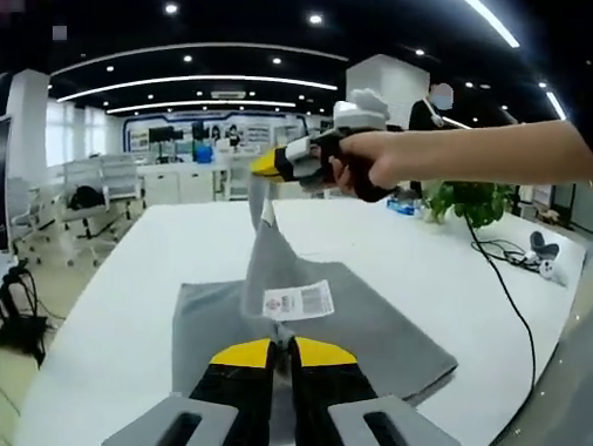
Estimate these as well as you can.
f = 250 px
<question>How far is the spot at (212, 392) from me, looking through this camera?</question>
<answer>6.3 cm.</answer>
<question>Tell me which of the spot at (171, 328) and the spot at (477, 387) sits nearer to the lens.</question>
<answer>The spot at (477, 387).</answer>
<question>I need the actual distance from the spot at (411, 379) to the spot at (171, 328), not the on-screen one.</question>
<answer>36.0 cm.</answer>
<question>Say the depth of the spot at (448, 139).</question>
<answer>20.7 cm.</answer>
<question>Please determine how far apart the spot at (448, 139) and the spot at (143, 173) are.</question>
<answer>288.4 cm.</answer>
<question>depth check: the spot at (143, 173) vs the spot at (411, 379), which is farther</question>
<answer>The spot at (143, 173).</answer>
